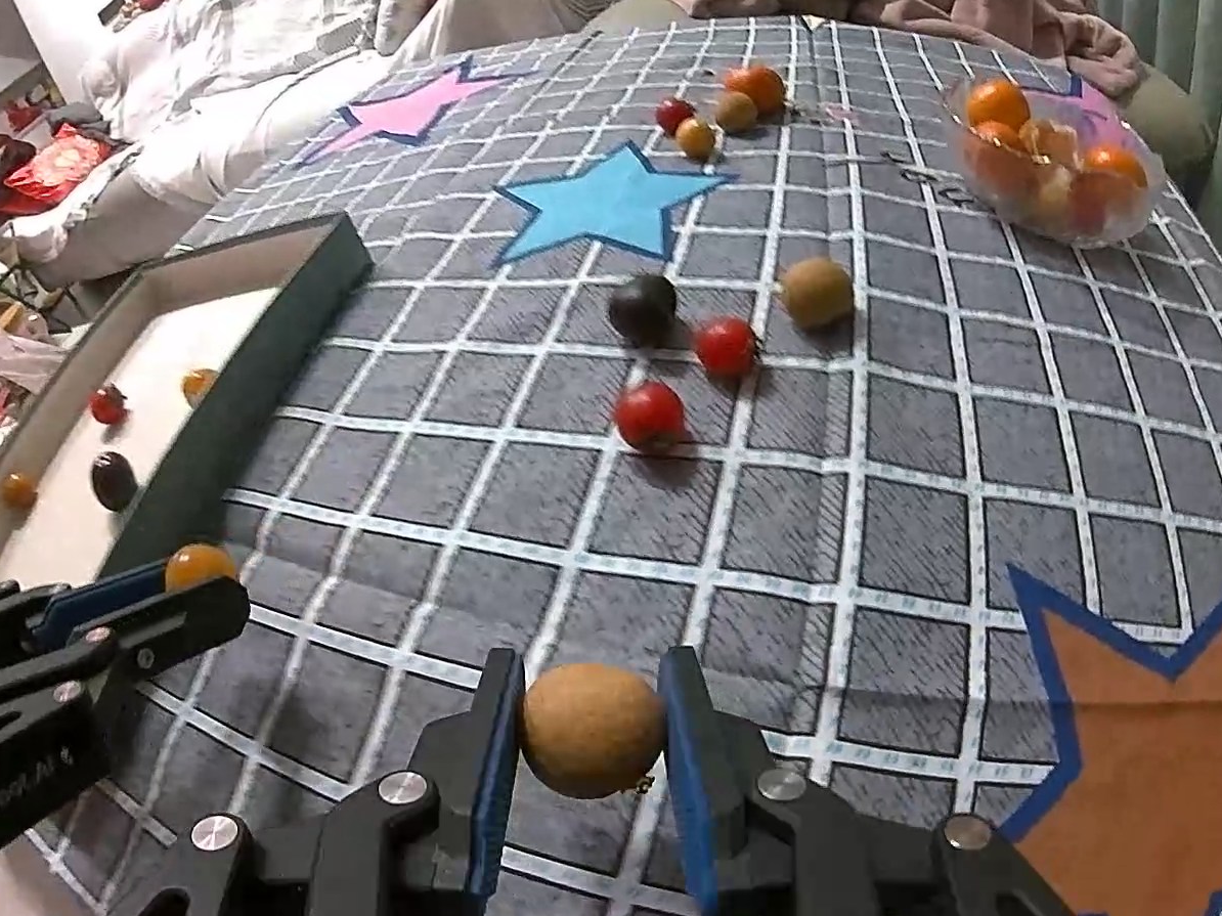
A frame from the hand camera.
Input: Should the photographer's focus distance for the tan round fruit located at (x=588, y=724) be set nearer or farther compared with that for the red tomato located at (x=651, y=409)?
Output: nearer
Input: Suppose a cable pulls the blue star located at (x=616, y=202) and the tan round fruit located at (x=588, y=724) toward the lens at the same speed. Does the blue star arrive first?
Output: no
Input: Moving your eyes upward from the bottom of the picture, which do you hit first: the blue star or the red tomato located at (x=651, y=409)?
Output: the red tomato
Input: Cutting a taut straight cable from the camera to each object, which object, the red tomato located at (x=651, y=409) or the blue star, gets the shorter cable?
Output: the red tomato
